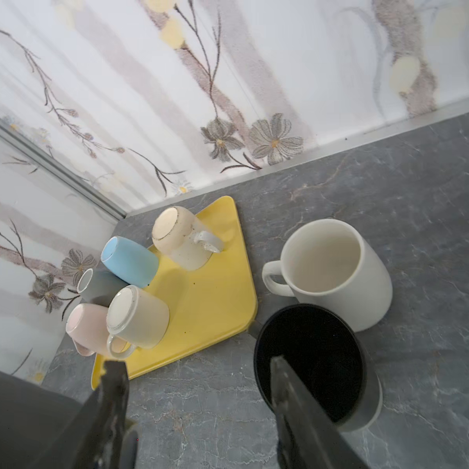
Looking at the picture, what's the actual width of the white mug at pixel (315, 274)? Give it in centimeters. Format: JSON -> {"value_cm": 7.7}
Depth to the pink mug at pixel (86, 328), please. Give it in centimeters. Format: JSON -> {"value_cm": 48.6}
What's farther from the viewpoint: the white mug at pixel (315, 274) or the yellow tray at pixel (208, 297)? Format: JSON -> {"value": "yellow tray"}
